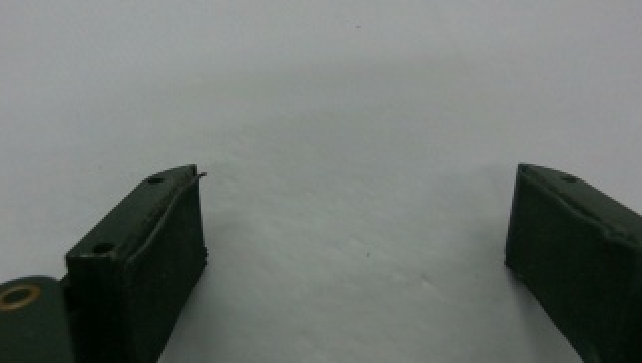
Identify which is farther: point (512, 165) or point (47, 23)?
point (47, 23)

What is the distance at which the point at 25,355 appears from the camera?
5.1 centimetres

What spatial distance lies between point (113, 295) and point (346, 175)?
0.066m

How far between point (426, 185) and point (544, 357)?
46 mm

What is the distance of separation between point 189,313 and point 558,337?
0.267 ft

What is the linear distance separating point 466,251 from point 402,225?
0.016 metres

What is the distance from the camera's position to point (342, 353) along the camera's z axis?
0.094 meters

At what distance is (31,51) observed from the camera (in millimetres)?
134

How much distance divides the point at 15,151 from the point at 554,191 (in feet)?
0.430

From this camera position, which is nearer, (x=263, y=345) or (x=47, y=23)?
(x=263, y=345)

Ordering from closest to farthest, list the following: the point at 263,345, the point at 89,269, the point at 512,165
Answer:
the point at 89,269
the point at 263,345
the point at 512,165

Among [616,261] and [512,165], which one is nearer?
[616,261]

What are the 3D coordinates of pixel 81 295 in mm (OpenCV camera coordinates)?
(-34, 16, 62)

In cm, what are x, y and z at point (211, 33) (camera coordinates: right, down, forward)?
(-3.5, -4.8, 13.8)

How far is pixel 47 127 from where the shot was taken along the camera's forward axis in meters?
0.121

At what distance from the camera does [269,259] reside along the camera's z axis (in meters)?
0.104

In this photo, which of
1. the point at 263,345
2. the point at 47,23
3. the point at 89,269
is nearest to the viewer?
the point at 89,269

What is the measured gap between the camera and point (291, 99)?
126 mm

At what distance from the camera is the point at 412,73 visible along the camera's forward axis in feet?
0.432

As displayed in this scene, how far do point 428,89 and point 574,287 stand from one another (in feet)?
0.241

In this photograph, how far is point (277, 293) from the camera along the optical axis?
3.94 inches

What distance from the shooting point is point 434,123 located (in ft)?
0.404

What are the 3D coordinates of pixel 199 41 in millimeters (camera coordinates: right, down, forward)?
(-39, -45, 137)
